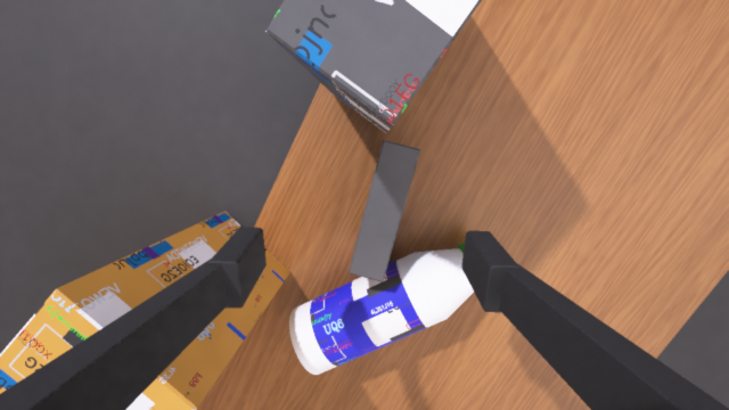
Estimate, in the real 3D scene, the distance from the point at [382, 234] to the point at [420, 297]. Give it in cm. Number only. 4.7
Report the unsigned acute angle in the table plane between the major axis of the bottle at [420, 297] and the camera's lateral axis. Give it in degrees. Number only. 27
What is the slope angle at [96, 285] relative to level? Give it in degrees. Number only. 90
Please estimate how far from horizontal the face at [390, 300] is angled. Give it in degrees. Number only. 29
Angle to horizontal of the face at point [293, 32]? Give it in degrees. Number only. 0
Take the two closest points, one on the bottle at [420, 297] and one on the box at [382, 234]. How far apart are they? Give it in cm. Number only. 0.5
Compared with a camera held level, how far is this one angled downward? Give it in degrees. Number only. 78
